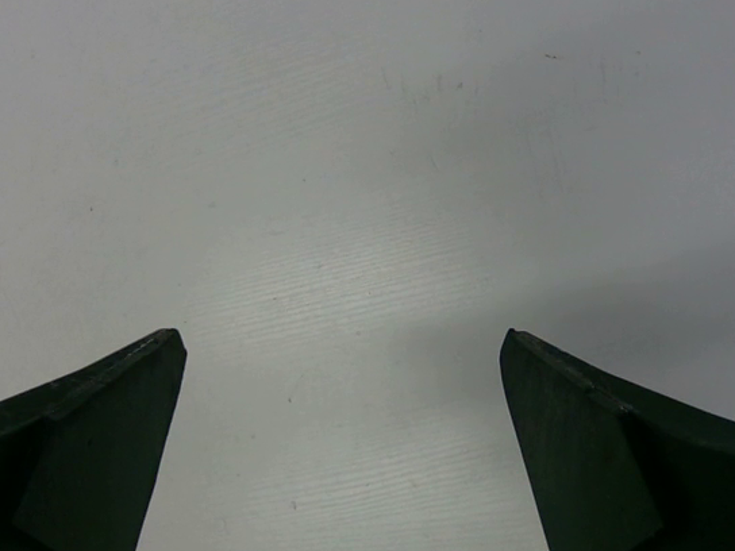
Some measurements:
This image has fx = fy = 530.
Of the pair the spot at [487, 31] and the spot at [62, 450], the one farther out is the spot at [487, 31].
Straight-line distance, the spot at [487, 31] to the spot at [62, 450]: thirty-two centimetres.
In camera coordinates, the spot at [187, 64] has a depth of thirty-six centimetres.
